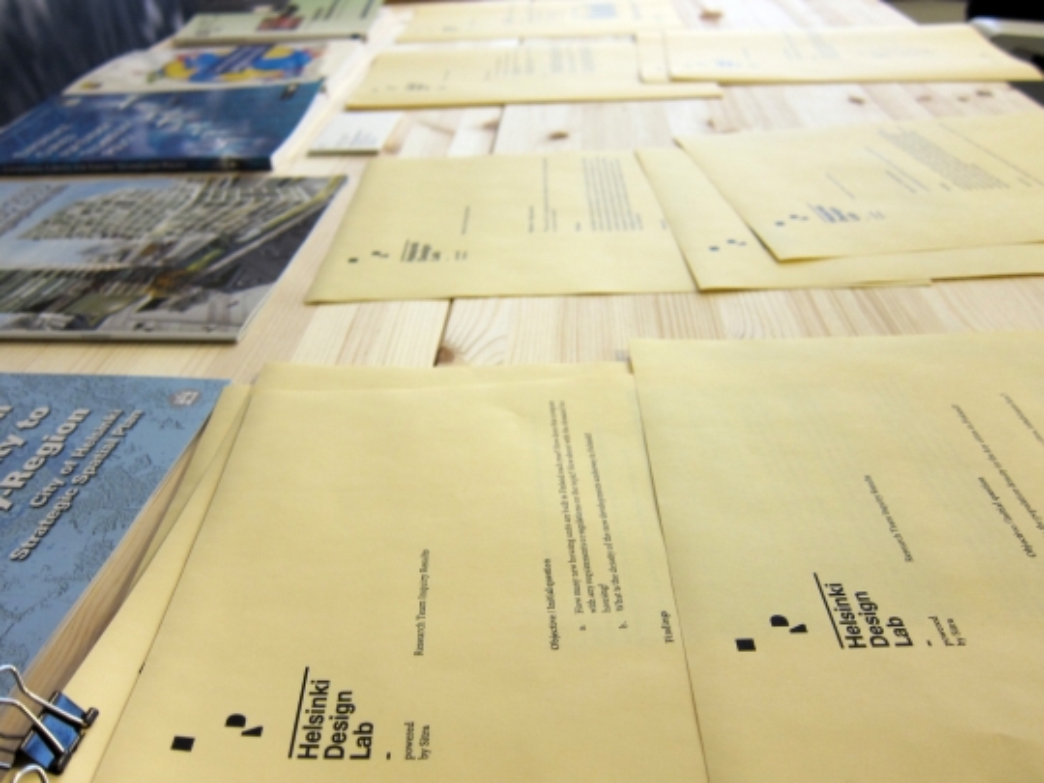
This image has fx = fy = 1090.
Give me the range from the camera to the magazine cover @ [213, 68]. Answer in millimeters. 1246 mm
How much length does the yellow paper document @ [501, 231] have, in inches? 10.6 in
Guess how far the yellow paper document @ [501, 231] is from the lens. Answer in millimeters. 884 mm
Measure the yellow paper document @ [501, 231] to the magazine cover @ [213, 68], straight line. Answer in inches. 21.5 in
